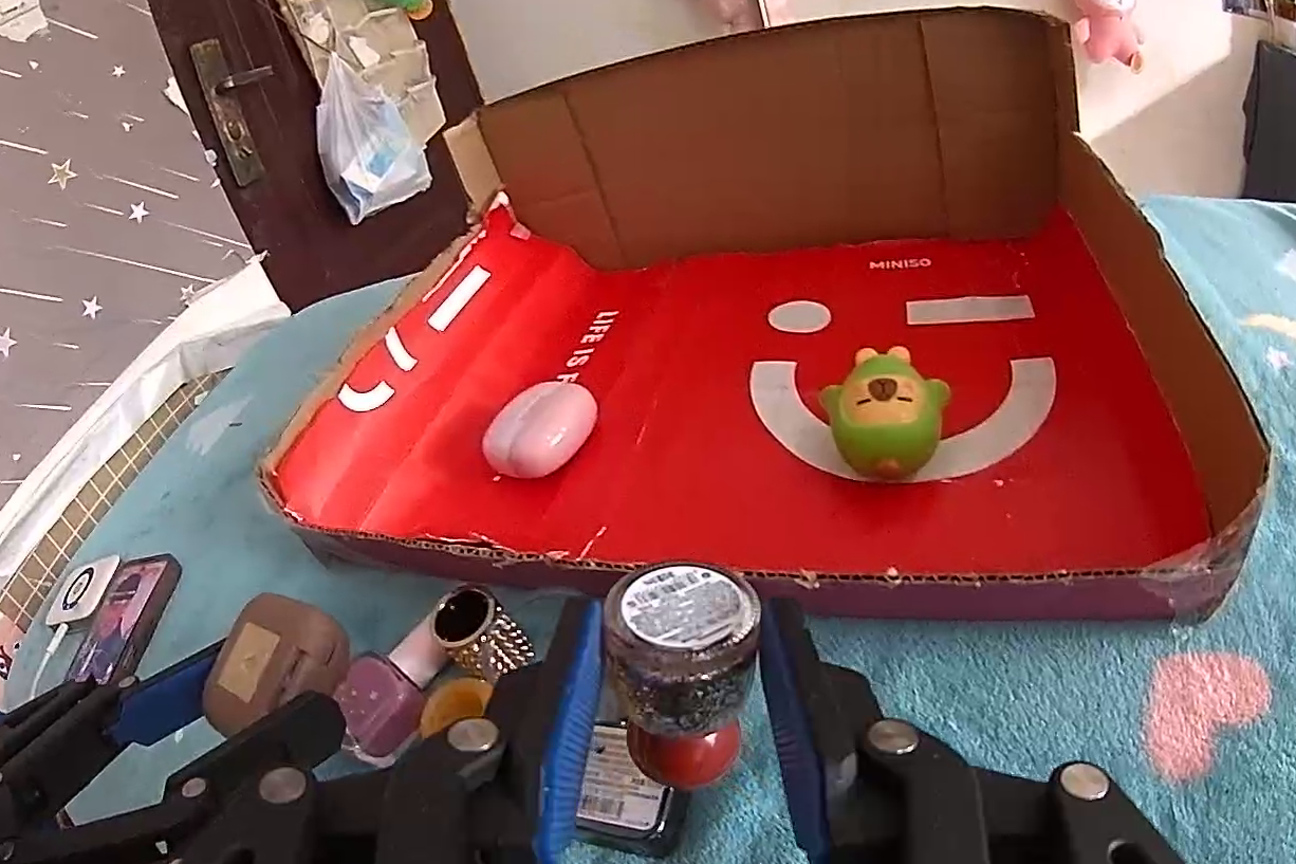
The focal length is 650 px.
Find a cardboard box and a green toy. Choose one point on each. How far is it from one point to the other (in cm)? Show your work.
Cardboard box: at (733, 215), depth ≈ 37.9 cm
Green toy: at (886, 410), depth ≈ 21.1 cm
Offset across the image ≈ 13.7 cm
Depth offset = 37.9 − 21.1 = 16.8 cm
Total distance = √(offset across the image² + depth offset²) = √(13.7² + 16.8²) = 21.7 cm
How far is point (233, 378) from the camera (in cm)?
53.7
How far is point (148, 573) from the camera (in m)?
0.31
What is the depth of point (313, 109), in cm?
88.8
